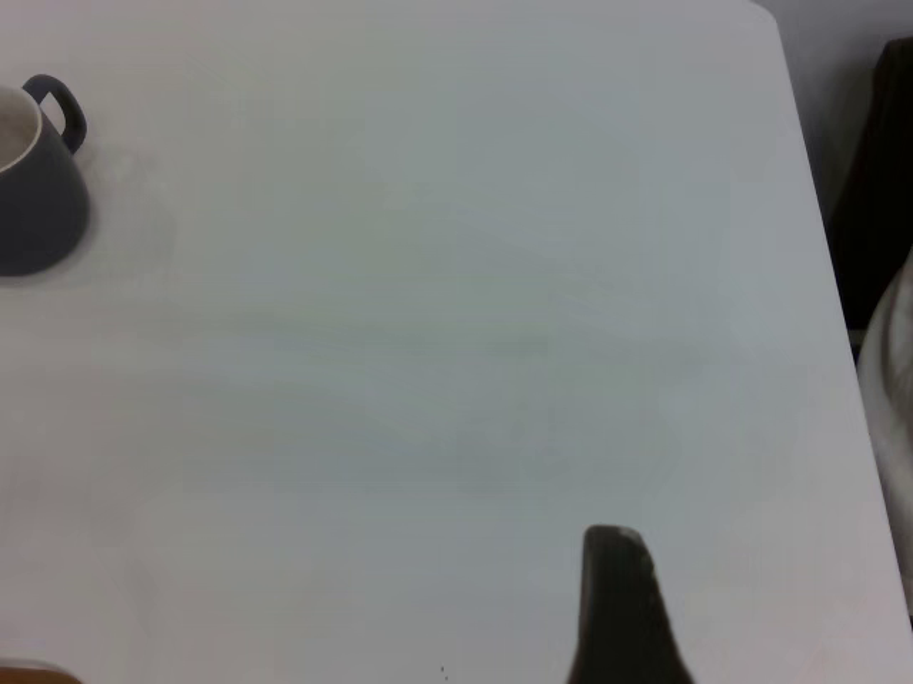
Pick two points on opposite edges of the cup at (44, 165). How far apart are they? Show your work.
Physical span: about 12.1 cm
Edge pixels: (44, 76), (44, 268)
Span in pixels = 268 - 76 = 192 px
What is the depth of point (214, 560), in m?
0.454
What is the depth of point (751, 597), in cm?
45.2
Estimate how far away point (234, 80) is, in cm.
61.5
